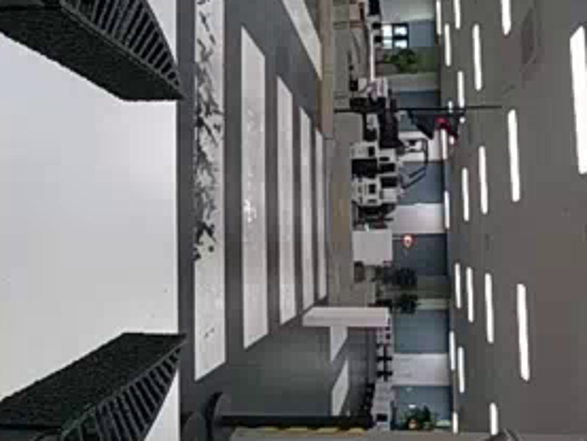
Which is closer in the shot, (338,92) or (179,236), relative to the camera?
(179,236)

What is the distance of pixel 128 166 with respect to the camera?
1.925 ft

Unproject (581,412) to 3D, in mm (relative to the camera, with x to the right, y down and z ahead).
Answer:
(2633, 1765, 3928)

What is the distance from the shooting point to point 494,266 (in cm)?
754.1

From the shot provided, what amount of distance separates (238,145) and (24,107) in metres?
2.76

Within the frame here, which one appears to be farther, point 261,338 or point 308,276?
point 308,276

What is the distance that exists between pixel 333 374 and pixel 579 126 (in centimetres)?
483.1

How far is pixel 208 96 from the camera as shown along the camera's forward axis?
271.0cm

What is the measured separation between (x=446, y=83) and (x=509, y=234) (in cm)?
515.8

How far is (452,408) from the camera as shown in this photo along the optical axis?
460.24 inches

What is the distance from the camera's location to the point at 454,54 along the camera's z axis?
9.91 meters

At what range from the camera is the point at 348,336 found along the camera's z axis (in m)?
8.89

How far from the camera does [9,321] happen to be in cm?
41.7

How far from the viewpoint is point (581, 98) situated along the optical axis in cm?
369.7

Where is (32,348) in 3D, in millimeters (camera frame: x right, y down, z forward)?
(-230, 114, 439)

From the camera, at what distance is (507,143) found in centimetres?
640.3

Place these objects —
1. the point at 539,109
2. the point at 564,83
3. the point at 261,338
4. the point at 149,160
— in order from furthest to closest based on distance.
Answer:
the point at 539,109
the point at 564,83
the point at 261,338
the point at 149,160

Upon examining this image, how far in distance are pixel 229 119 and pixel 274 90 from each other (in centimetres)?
119.0

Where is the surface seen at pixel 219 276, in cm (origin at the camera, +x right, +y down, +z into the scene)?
(-42.9, 33.2, 280.4)

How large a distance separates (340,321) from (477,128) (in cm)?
551.4

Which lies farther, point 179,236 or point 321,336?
point 321,336

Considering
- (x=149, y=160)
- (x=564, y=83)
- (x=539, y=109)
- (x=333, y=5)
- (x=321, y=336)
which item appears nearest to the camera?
(x=149, y=160)

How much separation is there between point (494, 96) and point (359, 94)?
2.25m
